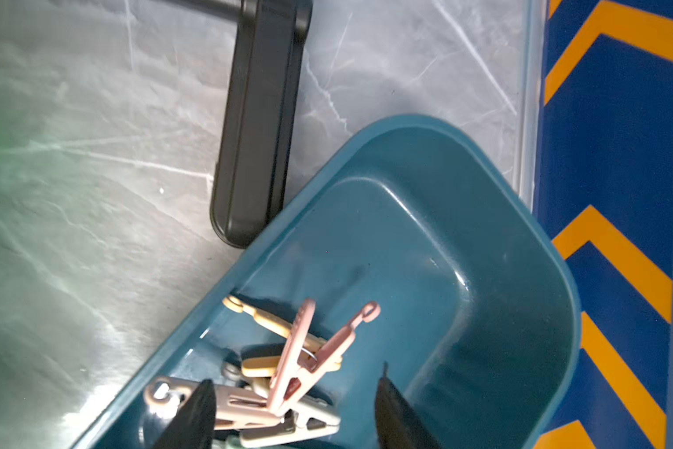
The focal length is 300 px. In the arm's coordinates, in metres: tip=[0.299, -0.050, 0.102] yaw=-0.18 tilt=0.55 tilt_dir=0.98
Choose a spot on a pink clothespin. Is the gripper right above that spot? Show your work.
Pink clothespin: at (300, 370)
Where the gripper would land: (266, 326)
Error right in the image ≈ 0.017 m
Error up in the image ≈ -0.019 m
Image right, in the arm's axes = (cos(yaw), sin(yaw)) = (cos(-0.18), sin(-0.18)) = (0.984, -0.179)
Image up, in the arm's axes = (-sin(yaw), cos(yaw)) = (0.179, 0.984)
Move = error right · image right + error up · image up = 0.017 · (0.984, -0.179) + (-0.019) · (0.179, 0.984) = (0.013, -0.022) m
Goal = tip + move = (0.299, -0.050) + (0.013, -0.022) = (0.312, -0.072) m
Length of the move = √(0.013² + (-0.022)²) = 0.026 m
Lined up (within 0.02 m)? 0.026 ≥ 0.02, so no
